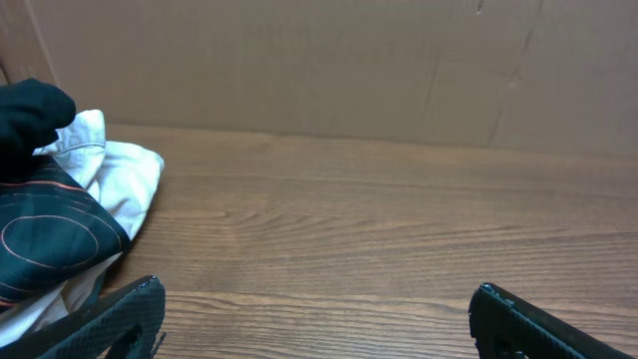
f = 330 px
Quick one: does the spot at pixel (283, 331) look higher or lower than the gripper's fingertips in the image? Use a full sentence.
The spot at pixel (283, 331) is lower in the image.
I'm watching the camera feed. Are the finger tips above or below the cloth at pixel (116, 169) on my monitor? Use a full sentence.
The finger tips appear below the cloth at pixel (116, 169) in the picture.
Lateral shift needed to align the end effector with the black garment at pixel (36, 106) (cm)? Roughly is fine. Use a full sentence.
The left/right displacement of the black garment at pixel (36, 106) relative to the tool tip is 21 cm left.
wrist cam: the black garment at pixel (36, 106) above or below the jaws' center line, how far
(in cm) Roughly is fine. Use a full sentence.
The TCP, moving up or down in the tool frame to center on the black garment at pixel (36, 106), needs to go 2 cm up.
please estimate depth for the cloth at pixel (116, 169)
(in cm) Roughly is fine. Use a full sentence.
The cloth at pixel (116, 169) sits 35 cm from the camera.
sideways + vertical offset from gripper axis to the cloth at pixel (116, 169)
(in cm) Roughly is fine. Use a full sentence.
Aligning the claw with the cloth at pixel (116, 169) in the gripper's frame takes 22 cm left and 7 cm down.
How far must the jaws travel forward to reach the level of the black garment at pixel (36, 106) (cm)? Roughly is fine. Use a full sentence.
In the gripper's forward direction, the gap from the tips to the black garment at pixel (36, 106) measures 16 cm.
